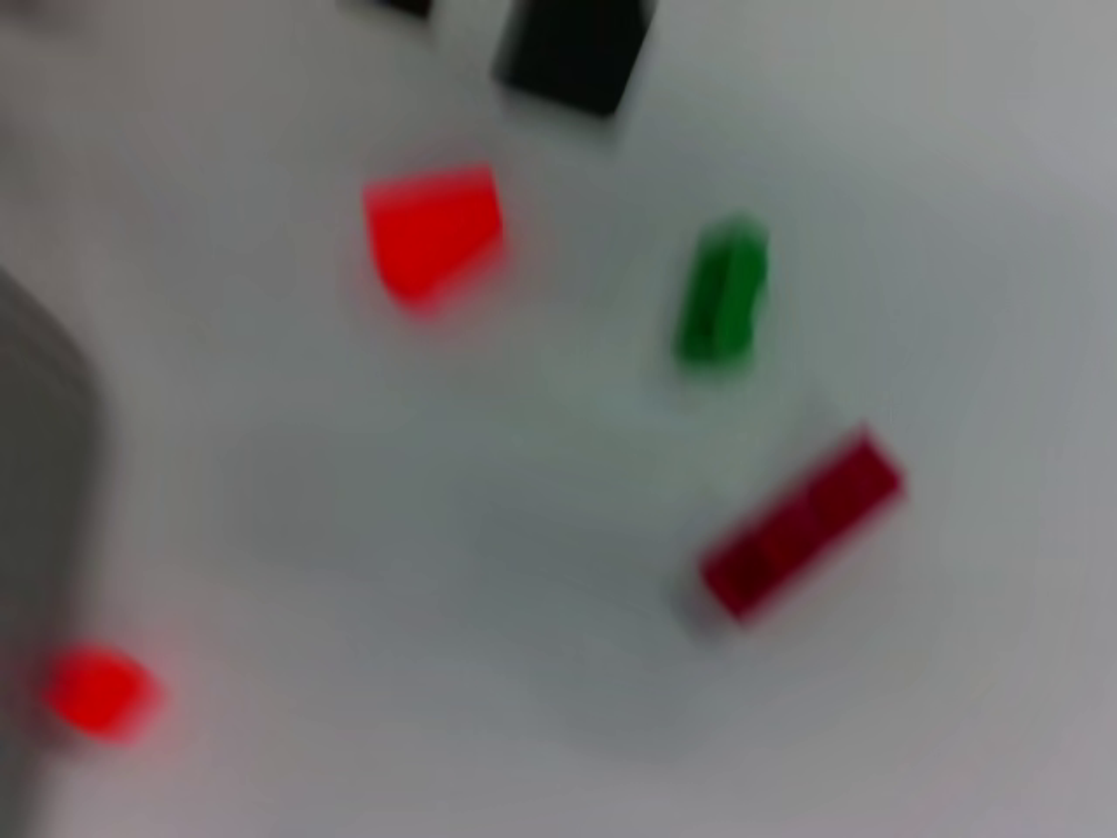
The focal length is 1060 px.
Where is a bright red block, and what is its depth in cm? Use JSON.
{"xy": [433, 233], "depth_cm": 24.9}
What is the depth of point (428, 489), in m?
0.246
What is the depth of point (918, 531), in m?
0.237
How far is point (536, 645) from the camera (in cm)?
23.7
